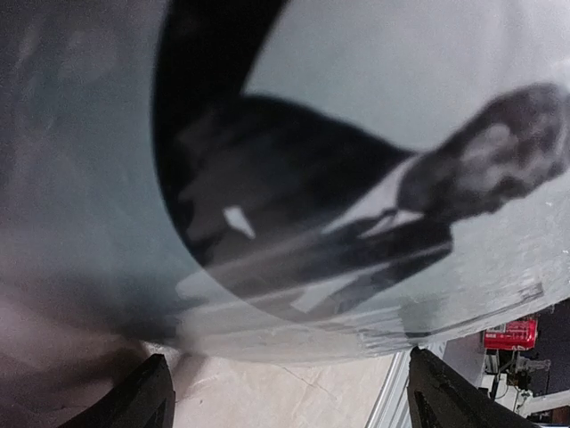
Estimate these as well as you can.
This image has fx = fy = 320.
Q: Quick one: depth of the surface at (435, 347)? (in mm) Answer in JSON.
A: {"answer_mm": 296}
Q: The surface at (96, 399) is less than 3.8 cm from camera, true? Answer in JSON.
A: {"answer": false}
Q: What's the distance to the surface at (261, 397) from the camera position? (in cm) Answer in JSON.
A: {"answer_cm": 13.1}
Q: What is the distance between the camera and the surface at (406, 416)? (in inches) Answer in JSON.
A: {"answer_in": 9.5}
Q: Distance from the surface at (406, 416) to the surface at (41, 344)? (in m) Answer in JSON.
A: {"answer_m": 0.297}
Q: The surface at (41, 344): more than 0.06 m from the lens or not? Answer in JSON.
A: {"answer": true}
